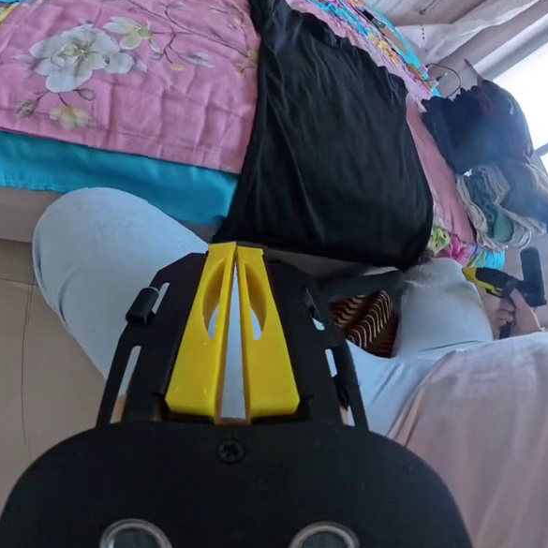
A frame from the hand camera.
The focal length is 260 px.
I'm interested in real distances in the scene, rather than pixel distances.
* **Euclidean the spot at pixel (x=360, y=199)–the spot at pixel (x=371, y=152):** 5.4 inches.
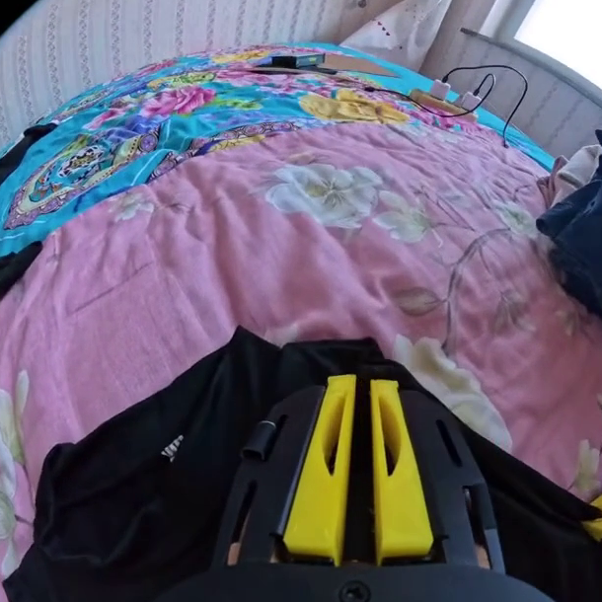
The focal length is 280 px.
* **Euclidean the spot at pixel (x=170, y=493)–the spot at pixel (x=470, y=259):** 14.2 inches.
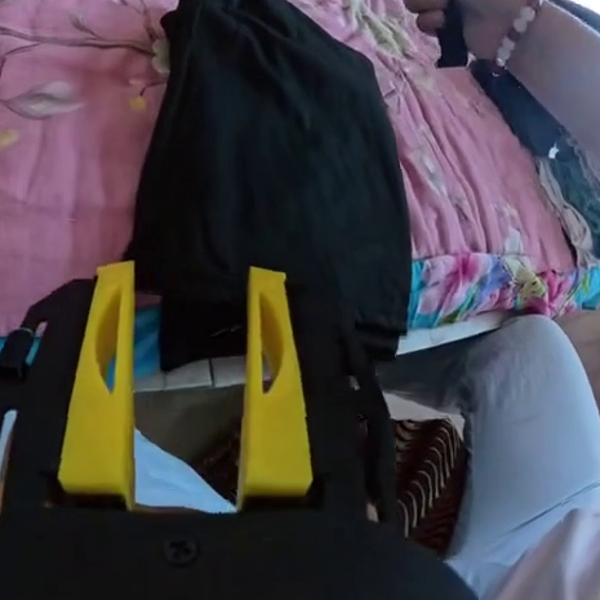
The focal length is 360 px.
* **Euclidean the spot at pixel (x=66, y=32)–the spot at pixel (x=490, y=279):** 24.6 inches.
